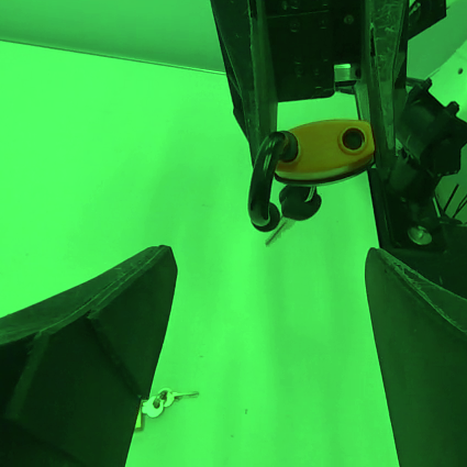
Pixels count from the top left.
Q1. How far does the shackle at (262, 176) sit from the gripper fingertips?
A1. approximately 3 centimetres

